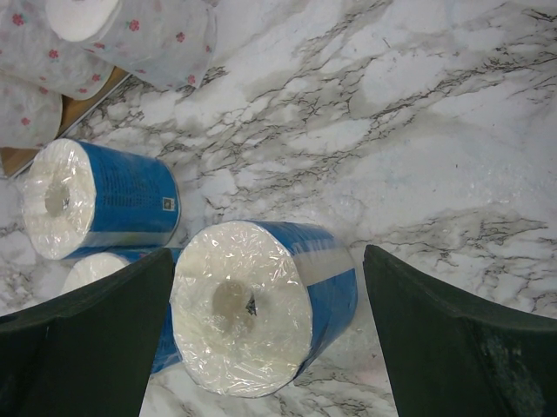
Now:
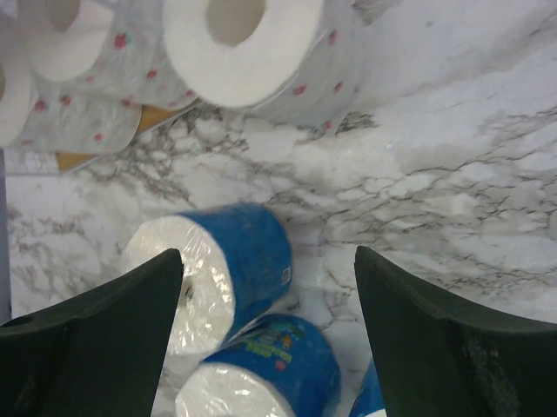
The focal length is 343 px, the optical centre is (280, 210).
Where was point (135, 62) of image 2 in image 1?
[35, 41]
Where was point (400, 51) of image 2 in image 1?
[236, 18]
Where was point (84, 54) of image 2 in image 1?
out of view
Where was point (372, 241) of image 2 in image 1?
[233, 162]
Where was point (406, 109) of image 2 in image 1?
[244, 55]
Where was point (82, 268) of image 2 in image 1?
[20, 263]
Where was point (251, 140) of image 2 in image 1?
[146, 110]
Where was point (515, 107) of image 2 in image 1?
[311, 33]
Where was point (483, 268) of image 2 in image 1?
[313, 158]
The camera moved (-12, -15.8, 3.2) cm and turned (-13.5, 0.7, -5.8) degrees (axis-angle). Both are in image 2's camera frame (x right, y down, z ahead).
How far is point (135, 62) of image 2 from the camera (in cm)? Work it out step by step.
In image 1: (35, 41)
Lens distortion: small
Corrected for the turn = (35, 41) rotated by (13.5, -0.7, 5.8) degrees = (10, -109)
Shift in y = -109 - 62 = -171 px
Pixels from centre = -109 - 210 = -319 px
Depth = (focal length × move down - pixels from centre × move ahead) / shift = (343 × (-15.8) - (-319) × 3.2) / (-171) = (-5419.4 - (-1020.8)) / (-171) = -4398.6 / (-171) = 25.7 cm
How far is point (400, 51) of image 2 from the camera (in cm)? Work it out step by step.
In image 1: (236, 18)
Lens distortion: small
Corrected for the turn = (236, 18) rotated by (13.5, -0.7, 5.8) degrees = (251, -112)
Shift in y = -112 - 51 = -163 px
Pixels from centre = -112 - 210 = -322 px
Depth = (focal length × move down - pixels from centre × move ahead) / shift = (343 × (-15.8) - (-322) × 3.2) / (-163) = (-5419.4 - (-1030.4)) / (-163) = -4389 / (-163) = 26.9 cm
